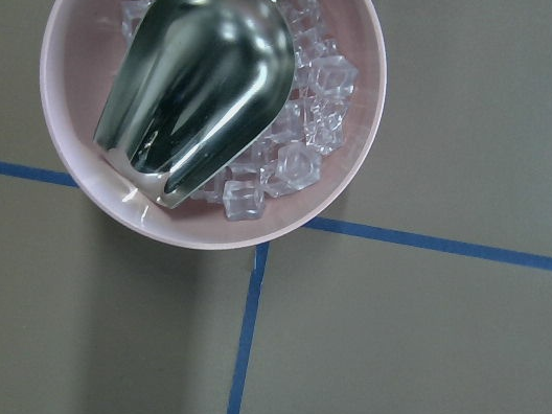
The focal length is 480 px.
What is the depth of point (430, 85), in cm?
36.4
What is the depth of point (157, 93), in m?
0.289
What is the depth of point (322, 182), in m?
0.307
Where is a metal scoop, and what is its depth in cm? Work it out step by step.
Position in the image: (202, 83)
Opposite edges: (135, 35), (283, 103)
Apparent size = √((283 − 135)² + (103 − 35)²) = 163 px
Physical size ≈ 9.5 cm
Distance = focal length × physical size / apparent size = 480 × 9.5 / 163 = 28.0 cm
